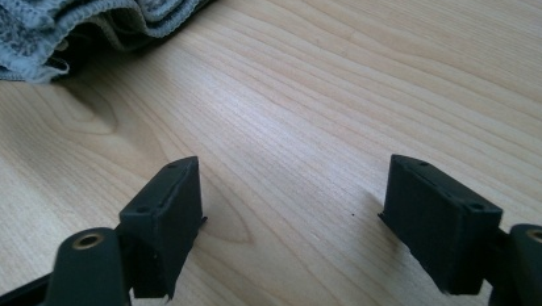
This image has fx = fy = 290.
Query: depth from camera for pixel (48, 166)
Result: 11.5 cm.
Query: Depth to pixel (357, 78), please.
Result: 14.0 cm.
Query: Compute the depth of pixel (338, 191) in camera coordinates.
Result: 11.1 cm.
